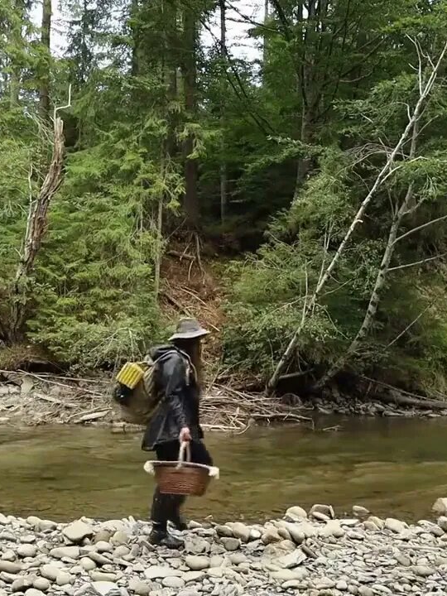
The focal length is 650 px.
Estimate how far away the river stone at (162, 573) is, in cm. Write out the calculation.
Edges: (144, 575), (181, 571)
Real span ≈ 24.7 cm
Apparent span = √((181 − 144)² + (575 − 571)²) = 37 px
Depth = focal length × real span / apparent span = 650 × 24.7 / 37 = 433.9 cm
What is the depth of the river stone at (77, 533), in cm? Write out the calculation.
Edges: (62, 531), (93, 531)
Real span ≈ 24.0 cm
Apparent span = 93 − 62 = 31 px
Depth = focal length × real span / apparent span = 650 × 24.0 / 31 = 503.2 cm
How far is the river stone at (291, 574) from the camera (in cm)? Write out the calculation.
Edges: (270, 577), (307, 570)
Real span ≈ 24.9 cm
Apparent span = √((307 − 270)² + (577 − 570)²) = 38 px
Depth = focal length × real span / apparent span = 650 × 24.9 / 38 = 425.9 cm
